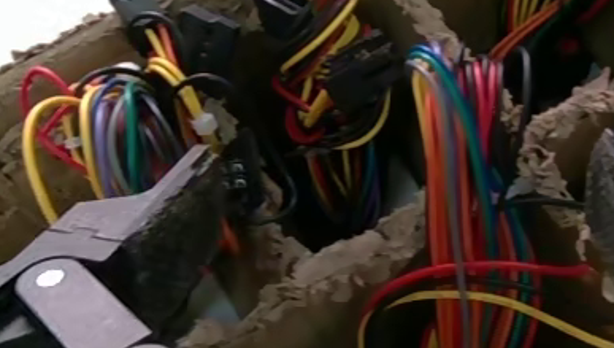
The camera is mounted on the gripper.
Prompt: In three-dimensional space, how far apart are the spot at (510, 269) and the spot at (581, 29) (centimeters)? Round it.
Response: 11 cm.

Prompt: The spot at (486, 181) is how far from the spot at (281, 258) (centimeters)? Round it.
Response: 6 cm.

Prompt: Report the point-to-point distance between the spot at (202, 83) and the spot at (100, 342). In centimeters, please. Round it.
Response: 9 cm.

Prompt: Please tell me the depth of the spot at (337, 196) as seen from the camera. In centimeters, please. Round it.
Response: 23 cm.

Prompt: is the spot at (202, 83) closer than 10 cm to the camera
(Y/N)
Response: N.

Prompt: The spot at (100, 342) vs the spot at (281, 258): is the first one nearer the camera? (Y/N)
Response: Y.

